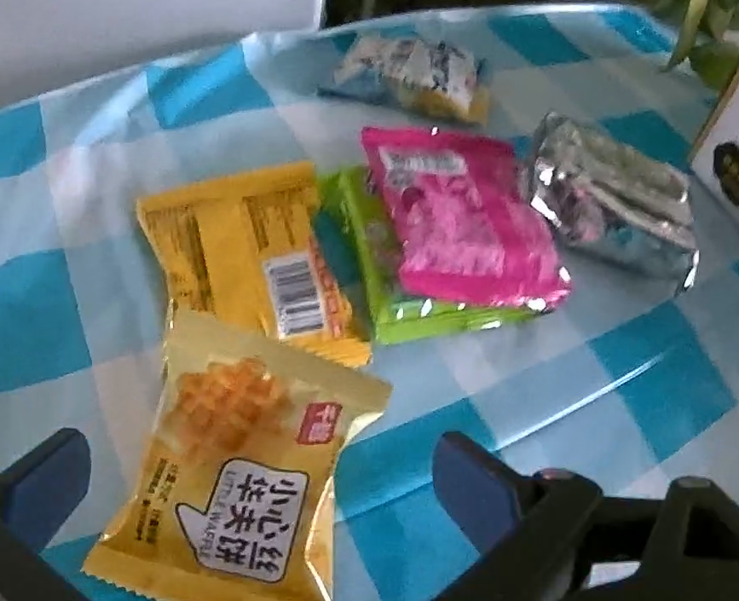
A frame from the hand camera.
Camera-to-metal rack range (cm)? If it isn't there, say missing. missing
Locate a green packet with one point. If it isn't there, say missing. (x=386, y=295)
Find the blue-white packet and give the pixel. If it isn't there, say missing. (x=407, y=71)
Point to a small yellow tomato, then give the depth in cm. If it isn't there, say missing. missing
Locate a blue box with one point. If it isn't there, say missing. missing
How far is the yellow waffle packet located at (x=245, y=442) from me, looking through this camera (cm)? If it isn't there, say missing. Roughly 17.6 cm
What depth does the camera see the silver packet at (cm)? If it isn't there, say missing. Roughly 24.3 cm
